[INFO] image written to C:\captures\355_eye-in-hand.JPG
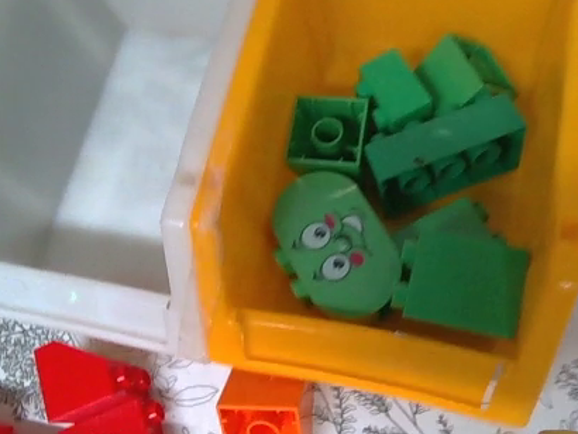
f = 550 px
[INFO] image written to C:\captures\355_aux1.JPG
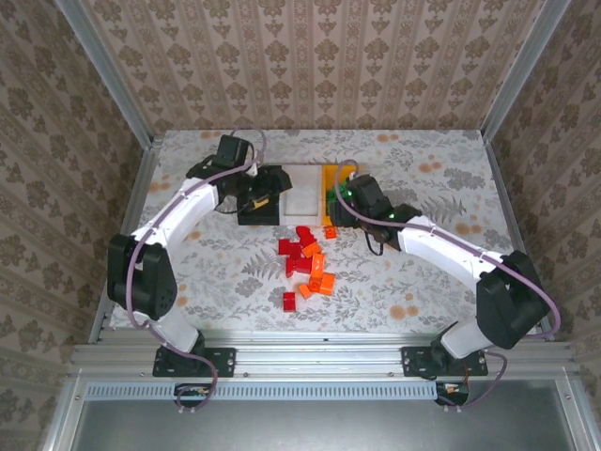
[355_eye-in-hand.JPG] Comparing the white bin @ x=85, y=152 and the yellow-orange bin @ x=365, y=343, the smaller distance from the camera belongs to the yellow-orange bin.
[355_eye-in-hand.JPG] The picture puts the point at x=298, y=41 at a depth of 22.4 cm.
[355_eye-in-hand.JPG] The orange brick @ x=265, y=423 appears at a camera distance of 20.6 cm.
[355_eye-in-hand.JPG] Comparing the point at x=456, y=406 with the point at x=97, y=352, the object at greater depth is the point at x=97, y=352.
